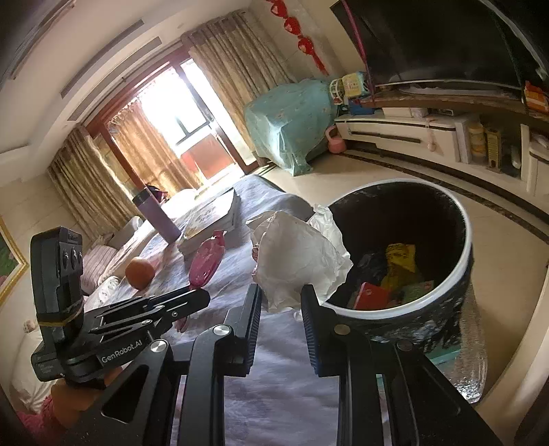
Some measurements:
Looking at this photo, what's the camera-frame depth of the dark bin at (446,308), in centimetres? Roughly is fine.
12 centimetres
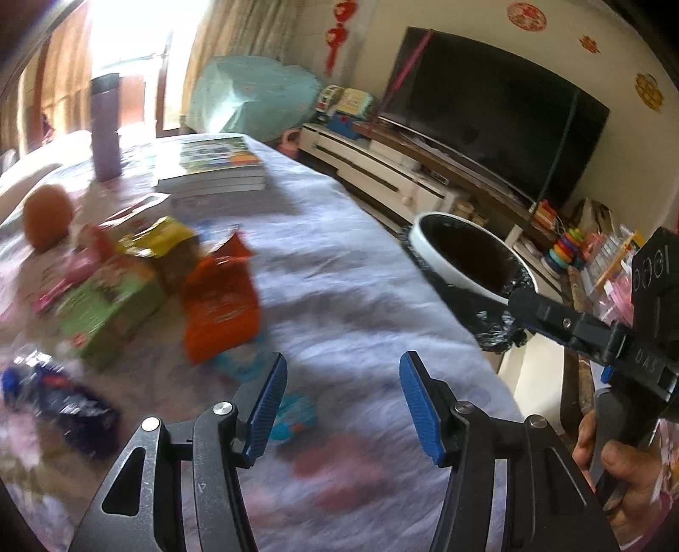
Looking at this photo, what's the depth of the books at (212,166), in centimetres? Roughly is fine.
30 centimetres
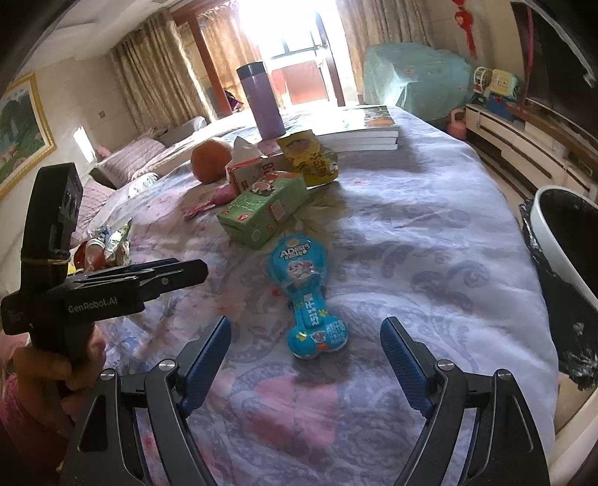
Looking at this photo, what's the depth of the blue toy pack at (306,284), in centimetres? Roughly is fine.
15 centimetres
